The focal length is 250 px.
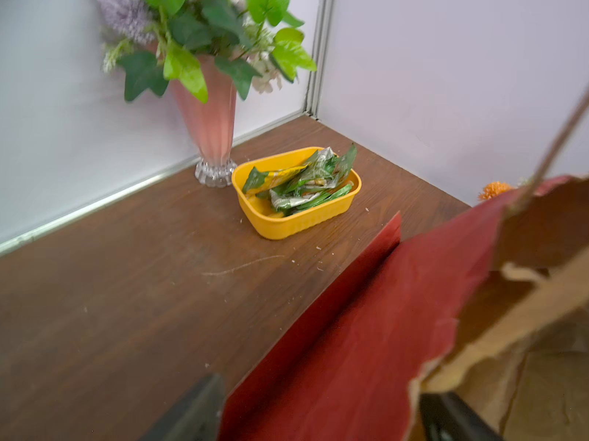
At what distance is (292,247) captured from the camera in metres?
0.457

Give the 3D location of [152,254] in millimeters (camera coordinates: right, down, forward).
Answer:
(-232, 54, 430)

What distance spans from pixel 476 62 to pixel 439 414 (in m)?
0.682

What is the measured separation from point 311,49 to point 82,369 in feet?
2.707

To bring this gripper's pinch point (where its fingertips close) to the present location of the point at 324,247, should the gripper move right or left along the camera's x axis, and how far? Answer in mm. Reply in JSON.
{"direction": "right", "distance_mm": 50}

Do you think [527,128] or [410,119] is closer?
[527,128]

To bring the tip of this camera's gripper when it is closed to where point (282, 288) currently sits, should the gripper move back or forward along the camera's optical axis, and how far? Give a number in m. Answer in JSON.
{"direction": "forward", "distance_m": 0.310}

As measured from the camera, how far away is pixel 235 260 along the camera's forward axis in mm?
432

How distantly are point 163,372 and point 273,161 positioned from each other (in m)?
0.373

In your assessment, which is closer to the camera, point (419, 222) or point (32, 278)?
point (32, 278)

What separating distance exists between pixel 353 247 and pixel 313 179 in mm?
144

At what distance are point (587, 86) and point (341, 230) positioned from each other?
0.517 metres

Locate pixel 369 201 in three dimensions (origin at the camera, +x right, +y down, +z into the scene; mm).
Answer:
(174, -40, 557)

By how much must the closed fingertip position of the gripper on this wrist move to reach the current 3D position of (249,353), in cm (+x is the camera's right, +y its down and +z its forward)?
(-6.9, 11.6, 24.4)

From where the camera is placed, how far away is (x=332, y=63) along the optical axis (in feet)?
2.440

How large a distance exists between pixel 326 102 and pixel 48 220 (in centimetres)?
71.9

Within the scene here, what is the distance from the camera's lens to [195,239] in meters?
0.454

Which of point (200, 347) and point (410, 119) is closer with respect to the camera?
point (200, 347)

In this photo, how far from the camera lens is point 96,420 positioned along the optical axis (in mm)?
285

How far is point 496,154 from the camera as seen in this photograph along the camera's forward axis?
0.549 meters

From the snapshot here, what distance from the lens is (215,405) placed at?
0.088m

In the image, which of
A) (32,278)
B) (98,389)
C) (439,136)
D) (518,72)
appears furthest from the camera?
(439,136)

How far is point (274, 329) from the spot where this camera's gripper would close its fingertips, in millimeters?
286

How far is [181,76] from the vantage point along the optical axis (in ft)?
1.102

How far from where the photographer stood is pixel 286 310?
0.380 m

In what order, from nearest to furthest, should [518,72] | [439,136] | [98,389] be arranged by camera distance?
1. [98,389]
2. [518,72]
3. [439,136]

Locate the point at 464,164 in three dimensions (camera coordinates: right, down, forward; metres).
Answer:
(0.434, -0.133, 0.601)
